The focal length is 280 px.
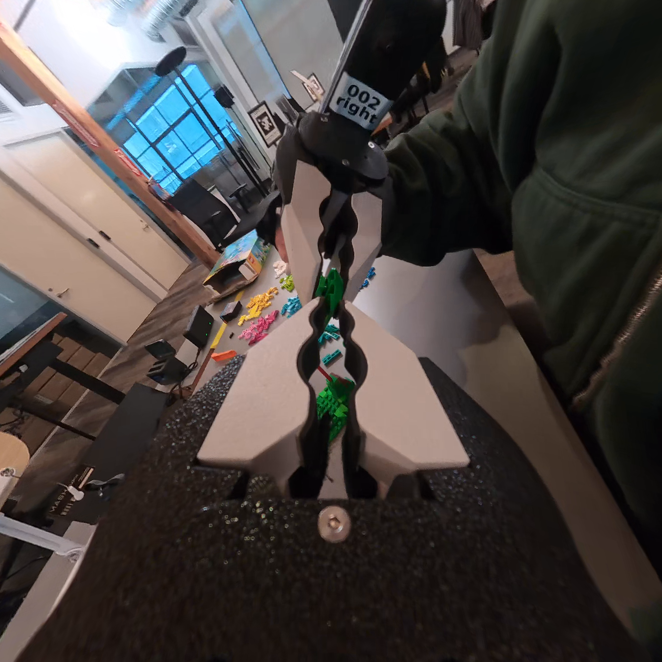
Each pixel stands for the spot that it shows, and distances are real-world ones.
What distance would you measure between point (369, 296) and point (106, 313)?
451.6 cm

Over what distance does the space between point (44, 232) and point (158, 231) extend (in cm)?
167.0

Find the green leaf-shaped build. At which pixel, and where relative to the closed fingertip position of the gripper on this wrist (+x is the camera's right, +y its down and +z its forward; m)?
(333, 399), offset (0.003, 0.105, 0.211)

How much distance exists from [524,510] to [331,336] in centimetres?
41.0

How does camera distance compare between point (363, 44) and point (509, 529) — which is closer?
point (509, 529)

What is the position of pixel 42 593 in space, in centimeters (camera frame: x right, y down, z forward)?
(-42.9, 38.9, 41.2)

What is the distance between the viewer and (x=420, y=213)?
31.6 cm

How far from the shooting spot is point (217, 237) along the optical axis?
2.621m

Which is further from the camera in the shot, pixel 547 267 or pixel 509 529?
pixel 547 267

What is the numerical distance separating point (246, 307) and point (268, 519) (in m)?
0.728

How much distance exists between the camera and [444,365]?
1.059 feet

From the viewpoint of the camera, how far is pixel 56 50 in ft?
11.065

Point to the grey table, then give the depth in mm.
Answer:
[412,286], 448 mm

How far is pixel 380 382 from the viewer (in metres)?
0.085

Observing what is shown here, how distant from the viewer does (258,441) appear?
6.8 cm

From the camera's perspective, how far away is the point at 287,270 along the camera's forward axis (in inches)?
27.28

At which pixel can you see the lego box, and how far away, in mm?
[240,266], 826 mm

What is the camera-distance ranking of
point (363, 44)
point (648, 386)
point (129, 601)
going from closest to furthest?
point (129, 601)
point (648, 386)
point (363, 44)

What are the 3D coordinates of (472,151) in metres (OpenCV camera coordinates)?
(0.153, -0.195, 0.301)

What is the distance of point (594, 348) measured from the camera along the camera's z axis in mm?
183
